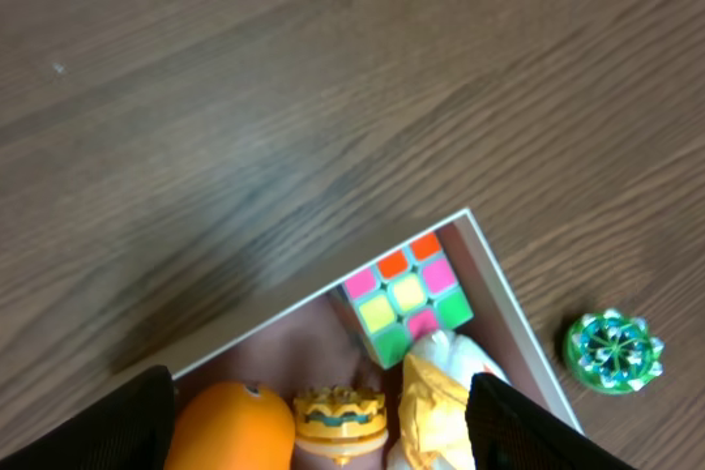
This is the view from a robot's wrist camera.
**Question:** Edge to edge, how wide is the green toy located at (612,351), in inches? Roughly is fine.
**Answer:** about 2 in

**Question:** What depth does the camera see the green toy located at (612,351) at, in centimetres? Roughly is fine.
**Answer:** about 27 cm

